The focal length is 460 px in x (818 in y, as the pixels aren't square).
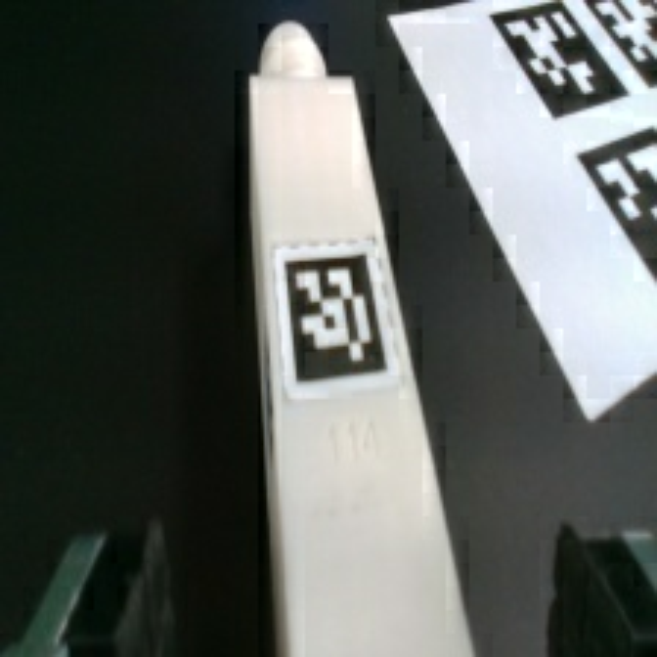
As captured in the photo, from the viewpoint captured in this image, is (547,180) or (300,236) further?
(547,180)

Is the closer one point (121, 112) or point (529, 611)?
point (529, 611)

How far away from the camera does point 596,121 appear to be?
202 mm

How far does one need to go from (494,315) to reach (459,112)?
64 millimetres

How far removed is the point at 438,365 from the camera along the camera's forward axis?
14.1cm

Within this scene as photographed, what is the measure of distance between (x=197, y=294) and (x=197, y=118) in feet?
0.17

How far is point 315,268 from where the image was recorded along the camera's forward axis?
0.10 meters

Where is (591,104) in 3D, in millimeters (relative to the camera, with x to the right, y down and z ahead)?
(115, -55, 207)

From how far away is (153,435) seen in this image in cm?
12.3

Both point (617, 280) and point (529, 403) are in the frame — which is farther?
point (617, 280)

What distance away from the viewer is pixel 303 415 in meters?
0.09

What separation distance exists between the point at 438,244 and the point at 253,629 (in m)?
0.10

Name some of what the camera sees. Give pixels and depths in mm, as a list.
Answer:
- marker board (558, 177): 184 mm
- leg block (324, 324): 99 mm
- black worktop (118, 236): 149 mm

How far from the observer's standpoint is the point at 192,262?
0.15 meters

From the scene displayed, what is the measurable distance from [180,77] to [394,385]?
0.427ft

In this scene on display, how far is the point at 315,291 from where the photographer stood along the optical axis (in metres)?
0.10

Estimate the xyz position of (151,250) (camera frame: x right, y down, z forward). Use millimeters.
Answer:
(-58, -13, 148)

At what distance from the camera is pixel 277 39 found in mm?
150
